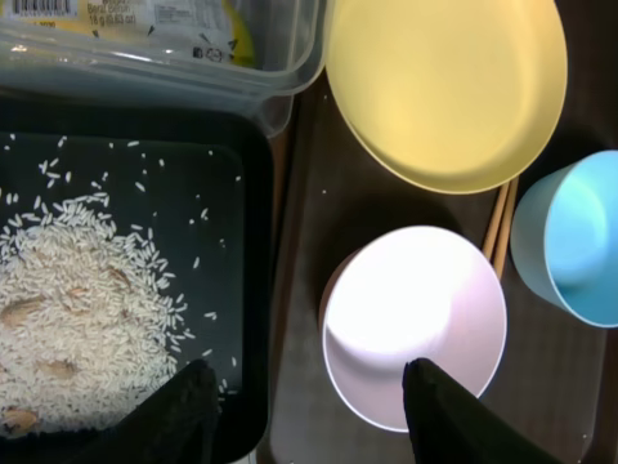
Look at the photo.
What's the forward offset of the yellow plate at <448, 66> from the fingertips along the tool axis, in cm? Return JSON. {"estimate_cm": 24.6}
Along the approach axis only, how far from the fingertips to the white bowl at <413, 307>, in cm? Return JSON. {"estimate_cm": 16.7}
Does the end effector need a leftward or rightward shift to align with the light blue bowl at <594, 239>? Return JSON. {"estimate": "right"}
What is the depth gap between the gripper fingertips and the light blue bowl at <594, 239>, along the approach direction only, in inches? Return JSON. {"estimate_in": 8.6}
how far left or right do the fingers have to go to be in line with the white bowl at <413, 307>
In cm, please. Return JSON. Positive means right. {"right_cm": 7.4}
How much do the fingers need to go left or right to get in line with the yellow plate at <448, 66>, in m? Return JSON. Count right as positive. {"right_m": 0.100}
